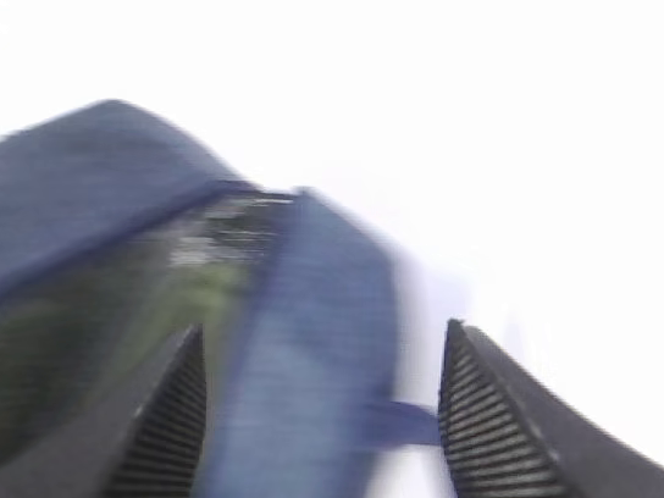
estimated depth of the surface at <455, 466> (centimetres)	11.1
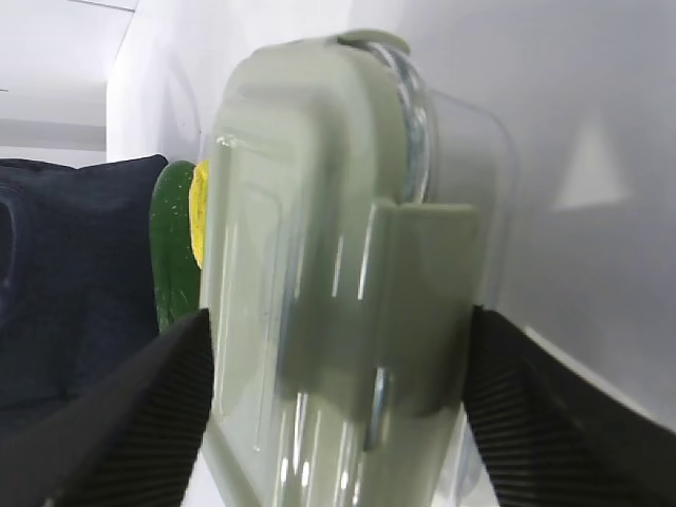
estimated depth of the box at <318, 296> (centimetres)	10.9
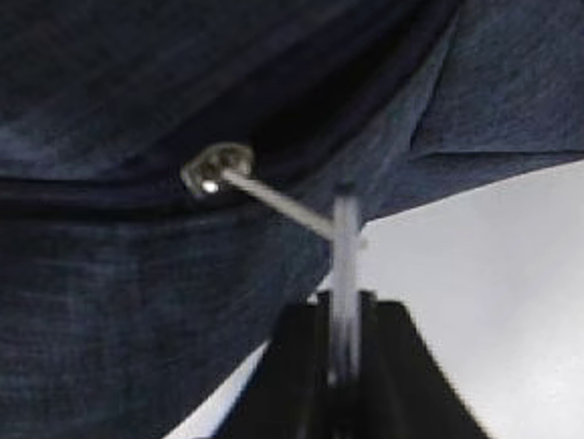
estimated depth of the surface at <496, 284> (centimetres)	30.8
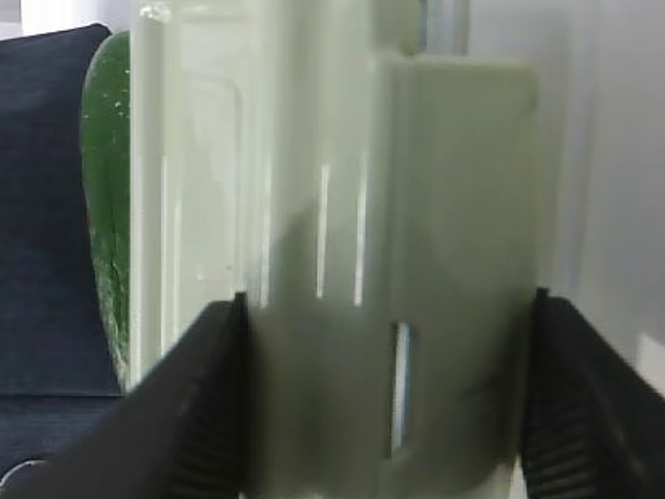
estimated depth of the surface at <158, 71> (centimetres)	14.9
